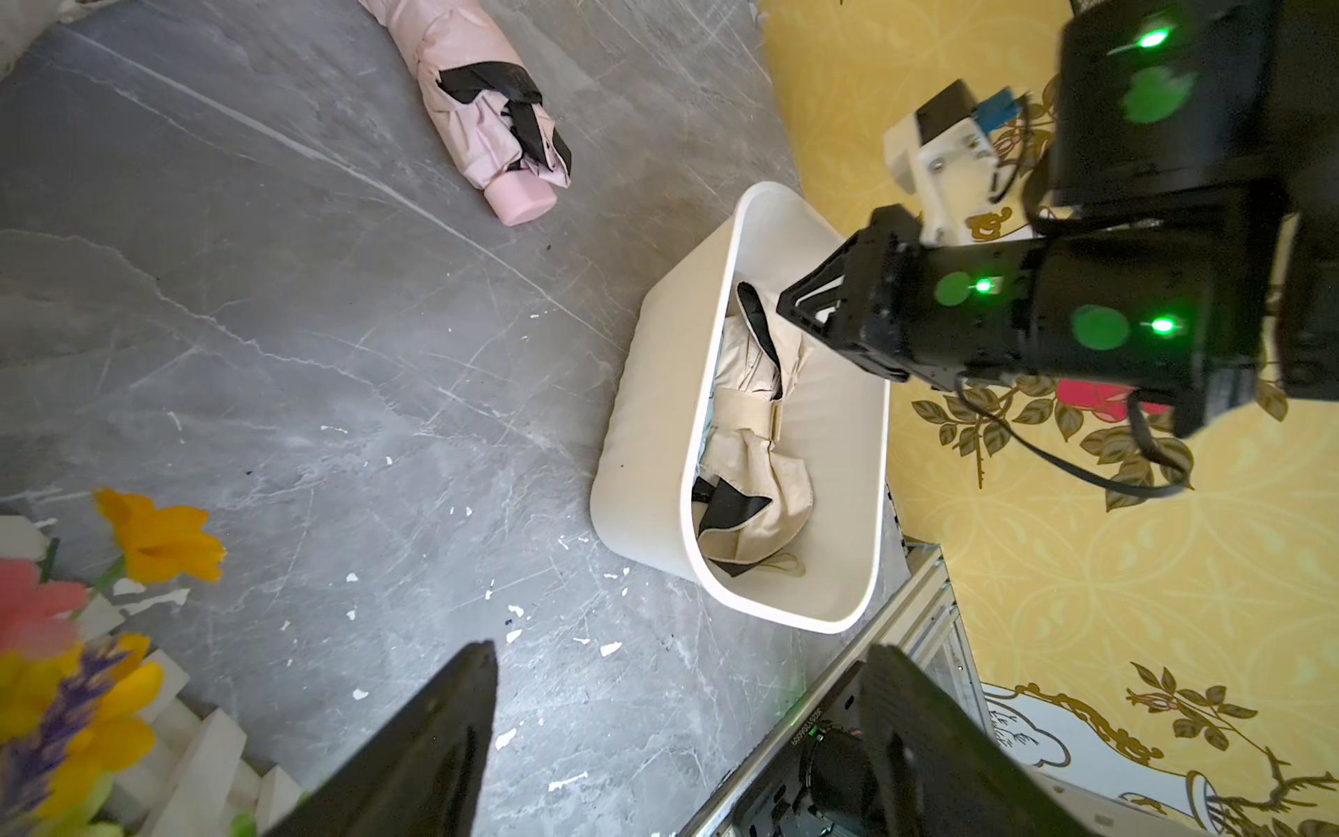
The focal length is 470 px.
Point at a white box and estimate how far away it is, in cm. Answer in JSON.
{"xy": [774, 239], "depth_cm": 34.5}
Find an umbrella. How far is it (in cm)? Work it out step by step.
Pixel: (481, 94)
Opposite edges: (432, 118), (522, 65)
Apparent size = sqrt((522 - 432)^2 + (118 - 65)^2) = 104 px
Actual size: about 6.5 cm
Depth = focal length * actual size / apparent size = 470 * 6.5 / 104 = 29.4 cm
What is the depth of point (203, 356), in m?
0.229
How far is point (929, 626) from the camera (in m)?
0.571
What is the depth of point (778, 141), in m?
0.549
